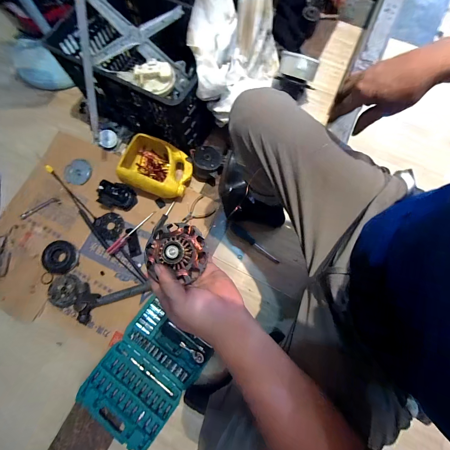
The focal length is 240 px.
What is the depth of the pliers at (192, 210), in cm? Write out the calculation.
Opposite edges: (181, 220), (216, 208)
Actual size parallel to the image plane ≈ 12.6 cm
Apparent size = √((216 - 181)² + (220 - 208)²) = 37 px
Depth = focal length × actual size / apparent size = 240 × 12.6 / 37 = 81.7 cm
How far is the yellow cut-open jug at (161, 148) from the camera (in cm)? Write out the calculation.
Opposite edges: (123, 152), (189, 183)
Actual size parallel to the image plane ≈ 25.1 cm
Apparent size = √((189 - 123)² + (183 - 152)²) = 73 px
Depth = focal length × actual size / apparent size = 240 × 25.1 / 73 = 82.5 cm
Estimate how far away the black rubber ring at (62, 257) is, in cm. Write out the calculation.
Opposite edges: (41, 257), (78, 257)
Actual size parallel to the image plane ≈ 12.4 cm
Apparent size = 78 - 41 = 37 px
Depth = focal length × actual size / apparent size = 240 × 12.4 / 37 = 80.4 cm
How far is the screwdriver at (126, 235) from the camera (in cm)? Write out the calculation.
Opposite edges: (110, 254), (154, 211)
Actual size parallel to the image plane ≈ 20.6 cm
Apparent size = √((154 - 110)² + (254 - 211)²) = 62 px
Depth = focal length × actual size / apparent size = 240 × 20.6 / 62 = 79.7 cm
